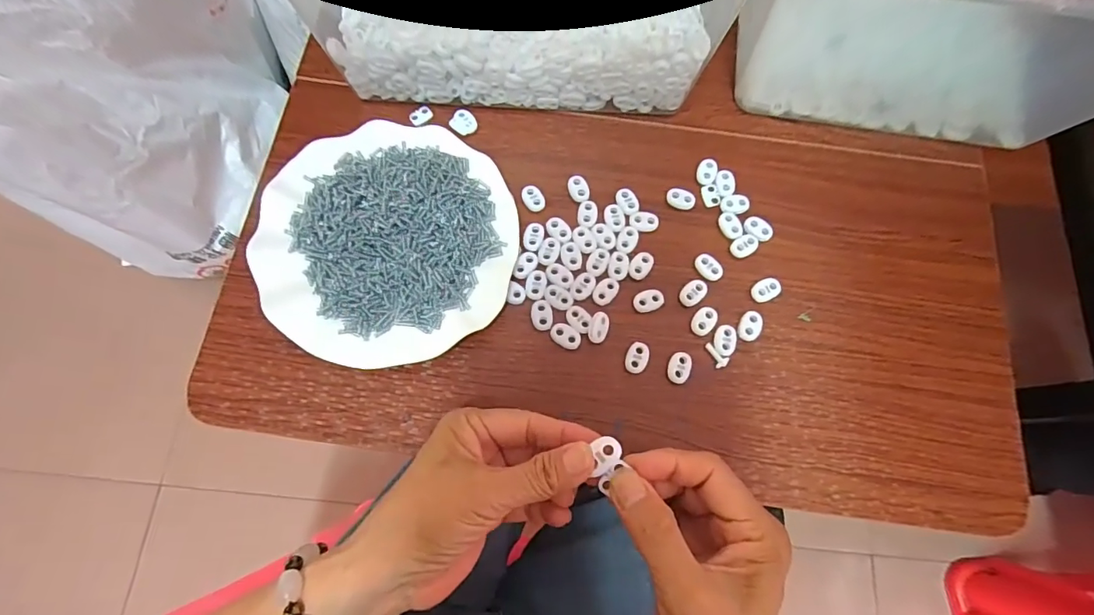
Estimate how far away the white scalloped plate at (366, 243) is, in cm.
35.3
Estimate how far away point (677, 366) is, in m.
0.339
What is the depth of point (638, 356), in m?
0.341
